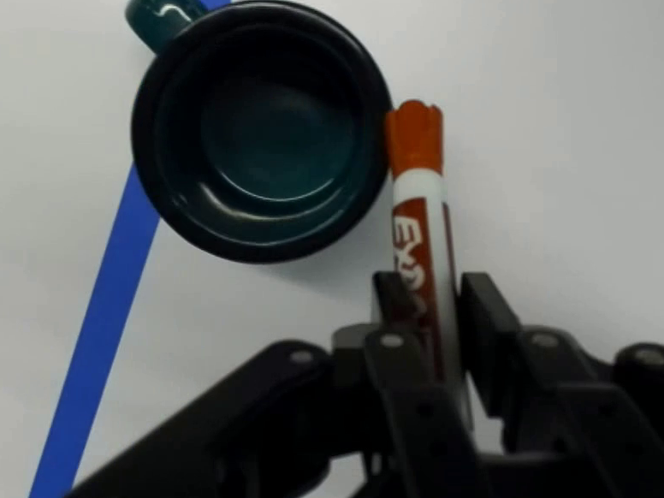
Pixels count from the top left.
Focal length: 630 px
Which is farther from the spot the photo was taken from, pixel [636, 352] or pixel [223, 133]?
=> Pixel [223, 133]
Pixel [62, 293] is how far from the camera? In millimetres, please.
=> Approximately 354 millimetres
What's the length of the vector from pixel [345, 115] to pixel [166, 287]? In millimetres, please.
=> Approximately 158 millimetres
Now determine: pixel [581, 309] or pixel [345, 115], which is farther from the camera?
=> Pixel [581, 309]
